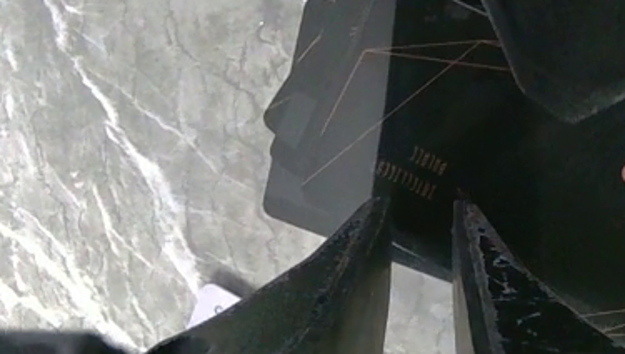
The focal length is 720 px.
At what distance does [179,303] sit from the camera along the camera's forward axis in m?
0.197

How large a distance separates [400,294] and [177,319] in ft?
0.204

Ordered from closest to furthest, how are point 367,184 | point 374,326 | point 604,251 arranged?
point 374,326 < point 604,251 < point 367,184

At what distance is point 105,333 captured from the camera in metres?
0.210

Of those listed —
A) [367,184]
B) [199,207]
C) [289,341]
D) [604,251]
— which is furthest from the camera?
[199,207]

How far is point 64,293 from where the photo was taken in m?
0.211

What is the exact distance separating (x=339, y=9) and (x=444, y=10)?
2.4 centimetres

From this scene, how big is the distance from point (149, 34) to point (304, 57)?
0.040 m

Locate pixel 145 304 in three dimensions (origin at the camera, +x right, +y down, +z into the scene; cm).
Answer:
(-4.2, 3.3, 20.1)

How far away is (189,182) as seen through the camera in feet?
0.606

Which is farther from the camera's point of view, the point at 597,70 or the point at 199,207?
the point at 199,207

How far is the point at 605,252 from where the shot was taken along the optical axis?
14.1cm

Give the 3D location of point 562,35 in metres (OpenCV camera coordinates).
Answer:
(0.037, -0.021, 0.101)

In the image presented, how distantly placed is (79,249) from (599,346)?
15.8cm

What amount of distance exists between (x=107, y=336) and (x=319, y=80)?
97 mm

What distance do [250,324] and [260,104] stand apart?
0.091 m

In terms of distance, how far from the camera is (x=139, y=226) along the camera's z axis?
195 millimetres

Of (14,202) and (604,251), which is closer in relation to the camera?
(604,251)

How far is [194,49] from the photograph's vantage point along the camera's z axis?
0.174 meters

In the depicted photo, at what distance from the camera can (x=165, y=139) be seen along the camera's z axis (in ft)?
0.603

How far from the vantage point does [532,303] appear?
8.9 centimetres

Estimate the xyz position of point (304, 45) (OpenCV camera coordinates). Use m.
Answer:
(-0.001, -0.029, 0.161)

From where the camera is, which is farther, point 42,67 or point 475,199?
point 42,67
